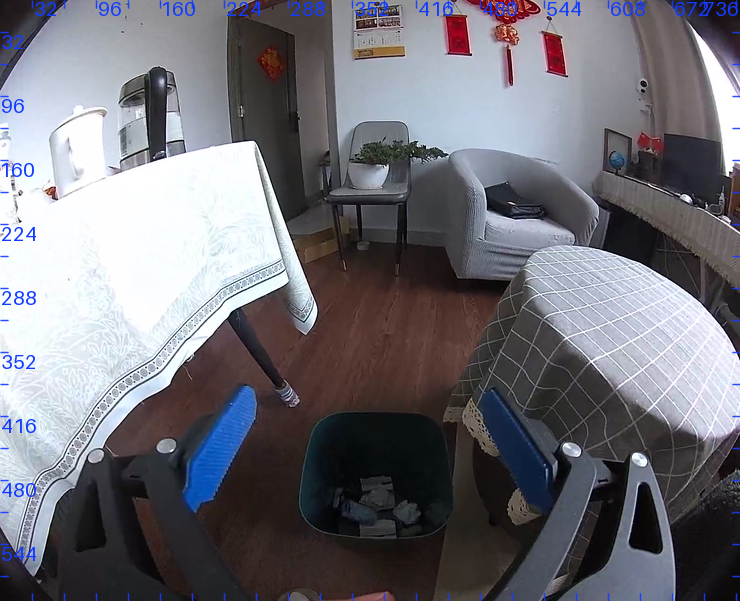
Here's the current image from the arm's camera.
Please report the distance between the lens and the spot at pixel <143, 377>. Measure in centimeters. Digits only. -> 27.6
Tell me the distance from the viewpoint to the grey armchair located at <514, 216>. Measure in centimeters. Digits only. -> 119.6
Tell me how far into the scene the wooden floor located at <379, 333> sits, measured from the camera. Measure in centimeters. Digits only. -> 109.7
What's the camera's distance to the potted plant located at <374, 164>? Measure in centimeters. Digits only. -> 132.3
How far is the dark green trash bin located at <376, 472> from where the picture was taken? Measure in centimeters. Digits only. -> 58.0
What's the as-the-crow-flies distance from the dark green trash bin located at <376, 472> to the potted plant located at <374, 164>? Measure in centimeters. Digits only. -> 131.5
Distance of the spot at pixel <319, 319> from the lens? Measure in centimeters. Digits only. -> 119.6
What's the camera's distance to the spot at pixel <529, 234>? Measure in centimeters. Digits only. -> 107.0
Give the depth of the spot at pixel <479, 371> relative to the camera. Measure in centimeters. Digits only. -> 52.0
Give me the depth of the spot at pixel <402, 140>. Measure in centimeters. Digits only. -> 147.1
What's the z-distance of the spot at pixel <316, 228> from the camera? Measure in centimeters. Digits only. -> 229.3
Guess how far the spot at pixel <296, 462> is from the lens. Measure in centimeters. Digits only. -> 64.4
